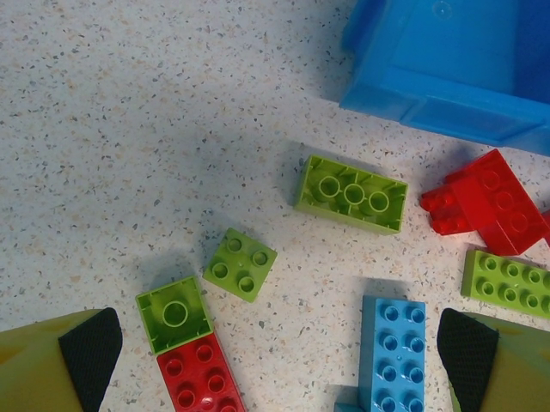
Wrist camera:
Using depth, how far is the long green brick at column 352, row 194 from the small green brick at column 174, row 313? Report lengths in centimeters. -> 12.4 cm.
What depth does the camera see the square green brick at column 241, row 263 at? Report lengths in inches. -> 7.3 in.
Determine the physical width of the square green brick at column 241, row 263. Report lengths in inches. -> 1.2 in.
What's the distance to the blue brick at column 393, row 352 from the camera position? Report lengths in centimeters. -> 18.8 cm.
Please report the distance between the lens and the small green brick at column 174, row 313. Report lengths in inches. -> 7.0 in.
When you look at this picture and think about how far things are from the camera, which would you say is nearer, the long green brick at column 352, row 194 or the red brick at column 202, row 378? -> The red brick.
